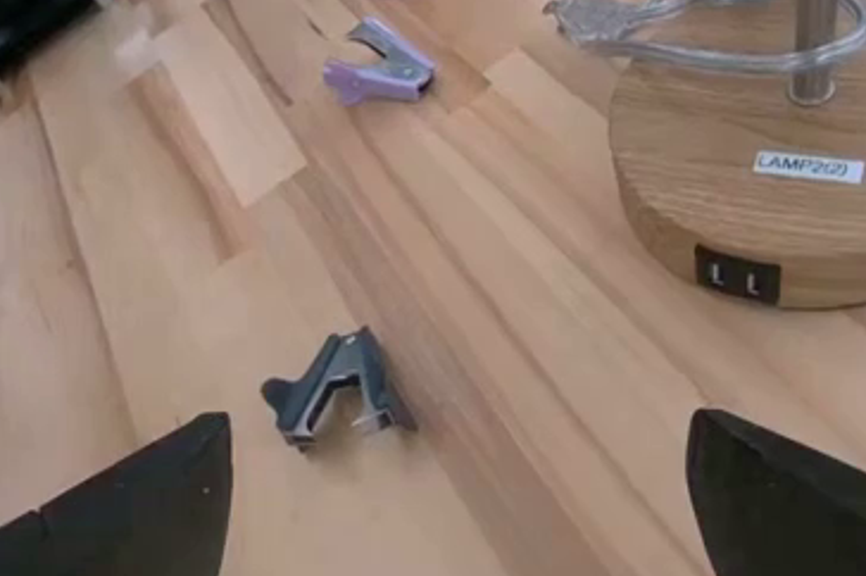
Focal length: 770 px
Q1. left/right distance from the fingertips to the small purple remover at pixel [391, 79]
[millimetres] Format: JSON Positive means left.
A1. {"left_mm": 12}

Q2. At what distance from the camera does the small purple remover at pixel [391, 79] appear? [millimetres] Format: JSON
A2. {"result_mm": 394}

